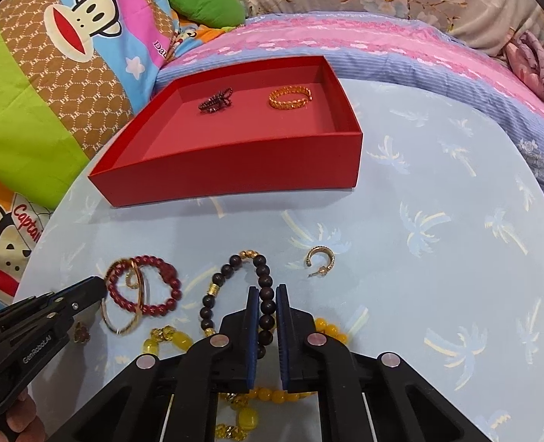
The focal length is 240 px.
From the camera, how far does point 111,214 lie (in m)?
0.21

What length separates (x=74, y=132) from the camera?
0.28 meters

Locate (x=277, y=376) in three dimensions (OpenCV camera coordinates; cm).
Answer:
(0.4, 8.4, 11.0)

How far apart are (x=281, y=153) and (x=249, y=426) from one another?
0.17m

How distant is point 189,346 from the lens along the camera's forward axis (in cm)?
12.3

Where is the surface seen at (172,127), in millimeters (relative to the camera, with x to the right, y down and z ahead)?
(-139, -134, 299)

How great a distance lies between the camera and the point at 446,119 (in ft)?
0.76

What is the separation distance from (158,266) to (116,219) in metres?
0.09

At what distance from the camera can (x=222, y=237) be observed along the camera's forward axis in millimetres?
171

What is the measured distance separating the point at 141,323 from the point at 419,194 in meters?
0.23

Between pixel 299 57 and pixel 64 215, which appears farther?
pixel 299 57

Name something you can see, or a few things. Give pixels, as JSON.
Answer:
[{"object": "gold hoop earring", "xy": [321, 260]}, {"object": "black bead bracelet", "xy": [228, 273]}]

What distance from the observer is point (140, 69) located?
380mm

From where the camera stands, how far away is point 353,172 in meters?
0.16

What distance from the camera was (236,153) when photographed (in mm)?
157

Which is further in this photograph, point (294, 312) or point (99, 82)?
point (99, 82)

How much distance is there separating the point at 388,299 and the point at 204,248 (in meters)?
0.13

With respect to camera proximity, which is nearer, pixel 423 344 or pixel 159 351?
pixel 423 344
